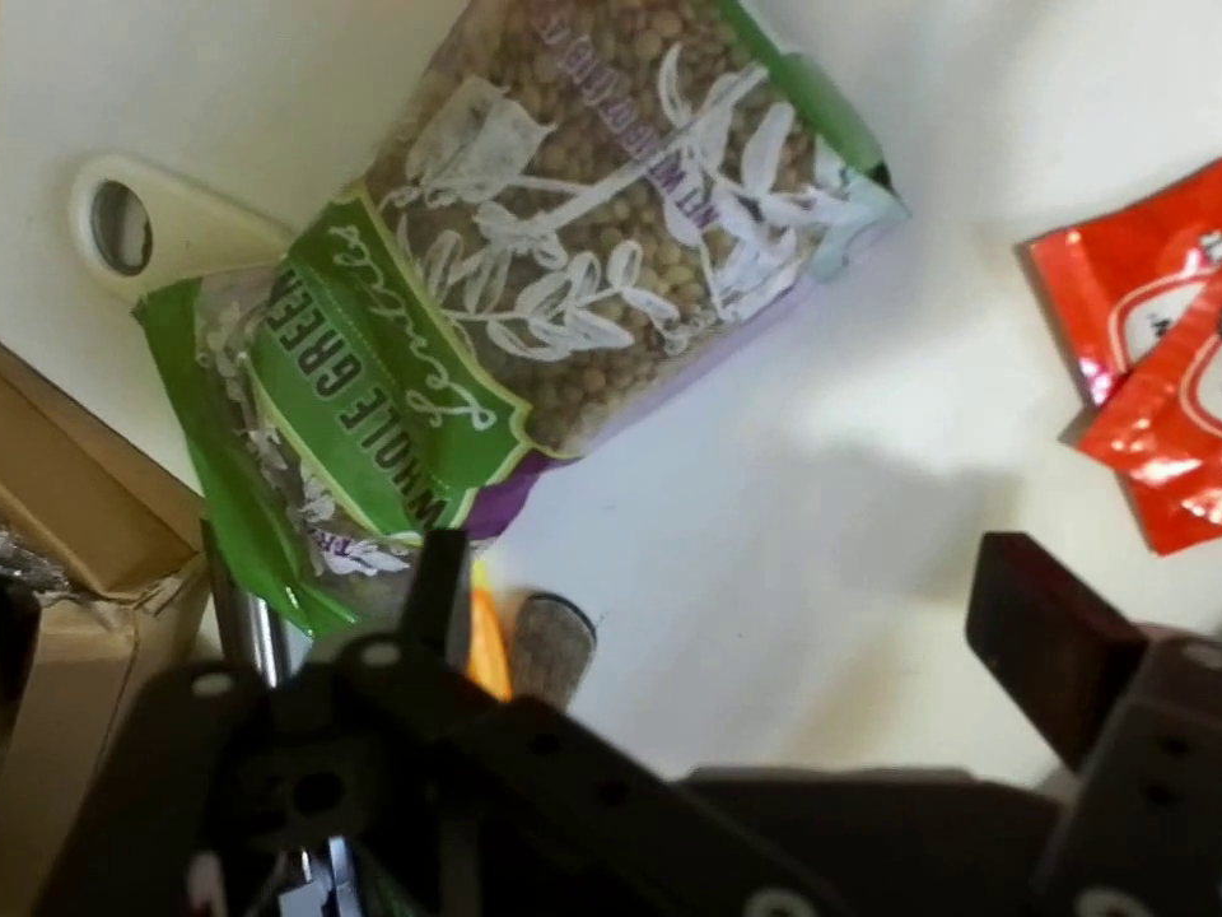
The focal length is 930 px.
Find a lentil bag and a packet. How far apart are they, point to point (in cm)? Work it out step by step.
Lentil bag: at (618, 192), depth: about 18.7 cm
Packet: at (1127, 265), depth: about 18.9 cm
Offset across the image: about 10.4 cm
Depth offset = 18.9 - 18.7 = 0.2 cm
Distance = sqrt(offset across the image^2 + depth offset^2) = sqrt(10.4^2 + 0.2^2) = 10.4 cm
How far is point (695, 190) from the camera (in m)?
0.18
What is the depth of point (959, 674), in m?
0.23
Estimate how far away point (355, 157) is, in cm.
26.8
